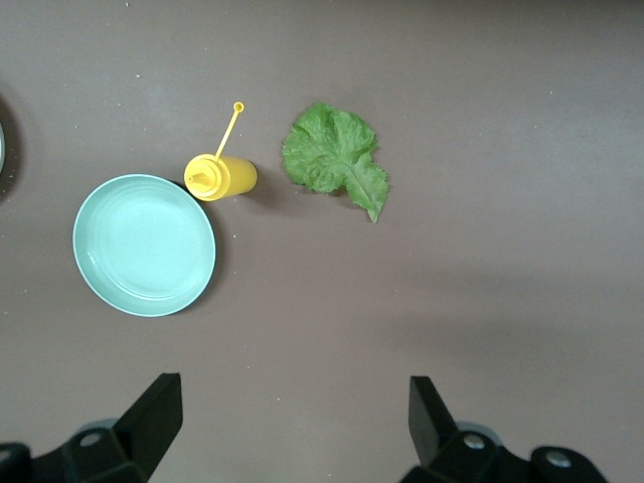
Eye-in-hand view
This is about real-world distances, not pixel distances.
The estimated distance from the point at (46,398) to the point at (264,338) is 36.3 centimetres.
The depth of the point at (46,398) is 60.6 centimetres.
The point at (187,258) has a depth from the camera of 55.0 centimetres.
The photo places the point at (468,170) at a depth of 52.3 centimetres.
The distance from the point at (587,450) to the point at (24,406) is 87.3 centimetres.
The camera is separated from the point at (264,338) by 57.5 centimetres.
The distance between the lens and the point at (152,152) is 53.3 centimetres.
